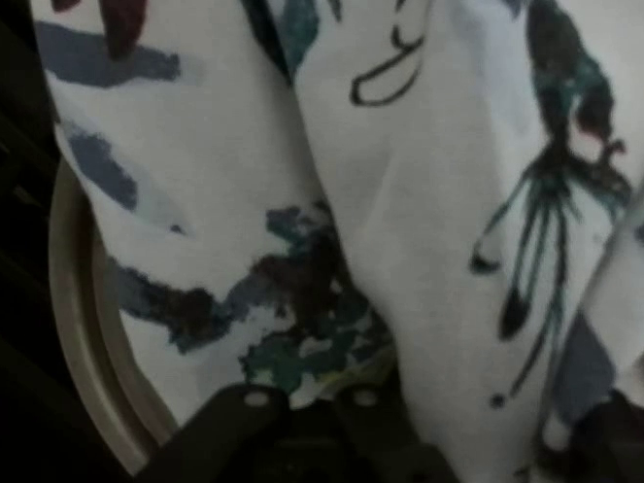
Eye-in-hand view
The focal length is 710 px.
How long would a straight line from the point at x=294, y=413 to the point at x=559, y=45 be in centimeters? Spell it out. eight centimetres
How far apart, point to point, are the point at x=472, y=282 and the point at x=385, y=123 in centimeters? Spell it out. three centimetres
What's the camera's distance to the point at x=580, y=242 in centimeters? Spell it out. twelve centimetres
Is the camera more than 20 centimetres away from the point at x=559, y=45? Reply YES or NO. NO
